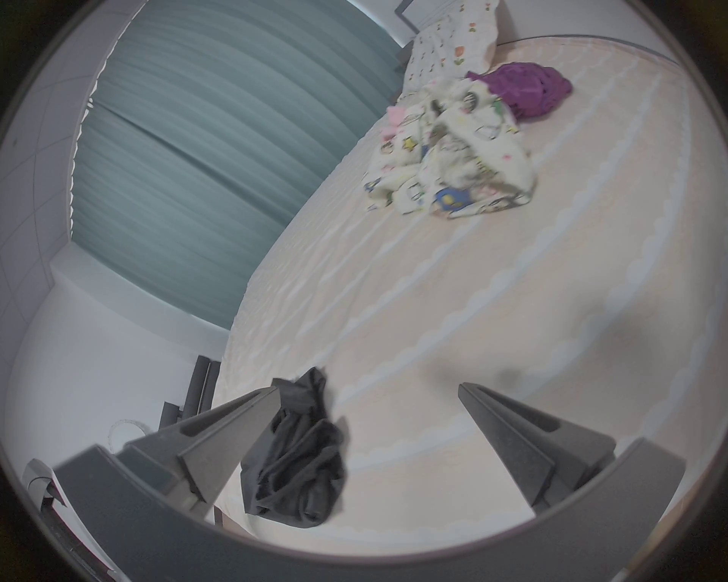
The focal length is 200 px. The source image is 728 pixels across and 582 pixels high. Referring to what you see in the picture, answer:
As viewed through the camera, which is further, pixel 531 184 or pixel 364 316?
pixel 364 316

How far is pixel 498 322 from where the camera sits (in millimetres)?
135

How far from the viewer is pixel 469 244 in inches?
7.28

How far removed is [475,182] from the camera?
0.179 meters

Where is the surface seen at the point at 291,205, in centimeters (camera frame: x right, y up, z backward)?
(-58.3, 69.0, -146.0)

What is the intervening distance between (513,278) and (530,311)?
32 millimetres

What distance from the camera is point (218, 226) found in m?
1.429

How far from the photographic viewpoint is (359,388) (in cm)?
20.5

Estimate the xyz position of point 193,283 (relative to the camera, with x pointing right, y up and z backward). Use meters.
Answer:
(-1.843, 0.088, -1.714)

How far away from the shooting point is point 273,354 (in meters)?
0.420

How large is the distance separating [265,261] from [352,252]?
1.128 m

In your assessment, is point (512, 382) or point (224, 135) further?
point (224, 135)

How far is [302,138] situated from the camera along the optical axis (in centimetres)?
114.0

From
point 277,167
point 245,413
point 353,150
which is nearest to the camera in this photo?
point 245,413

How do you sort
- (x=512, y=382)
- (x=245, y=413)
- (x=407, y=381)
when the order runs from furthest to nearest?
(x=407, y=381)
(x=512, y=382)
(x=245, y=413)

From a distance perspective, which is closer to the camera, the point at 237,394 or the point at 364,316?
the point at 364,316

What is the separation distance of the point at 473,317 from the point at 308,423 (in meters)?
0.214

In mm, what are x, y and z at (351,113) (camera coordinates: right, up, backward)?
(-85, 1242, -1081)

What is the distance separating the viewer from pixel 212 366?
73.24 inches

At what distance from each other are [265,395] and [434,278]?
0.598ft

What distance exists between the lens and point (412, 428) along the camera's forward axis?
144 mm

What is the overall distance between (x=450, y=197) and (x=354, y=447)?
0.285 m

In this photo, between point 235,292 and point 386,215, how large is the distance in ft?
7.086
